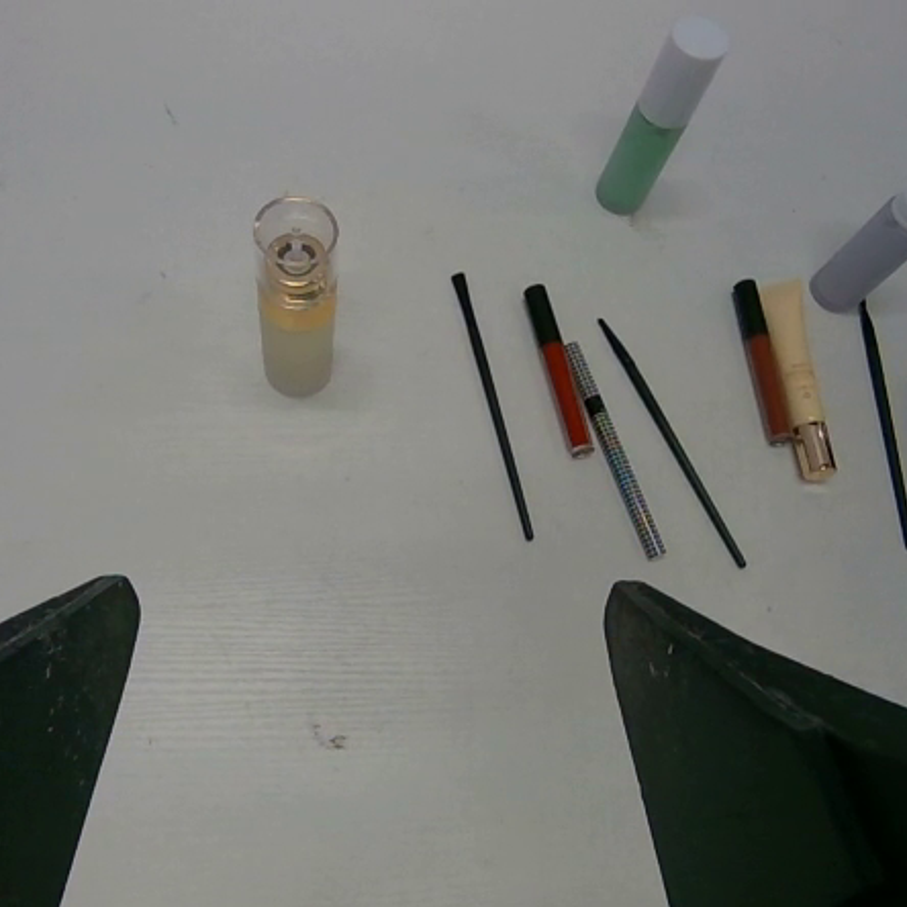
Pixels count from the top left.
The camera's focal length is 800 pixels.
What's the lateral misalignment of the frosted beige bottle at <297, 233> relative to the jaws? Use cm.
Close to 3.8cm to the left.

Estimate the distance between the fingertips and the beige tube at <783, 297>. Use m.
The gap is 0.420m.

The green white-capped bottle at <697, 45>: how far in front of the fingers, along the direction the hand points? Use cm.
It's 33.6cm.

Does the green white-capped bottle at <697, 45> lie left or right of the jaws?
Right, that's it.

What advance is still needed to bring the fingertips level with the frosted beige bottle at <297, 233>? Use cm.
21.0cm from the fingertips.

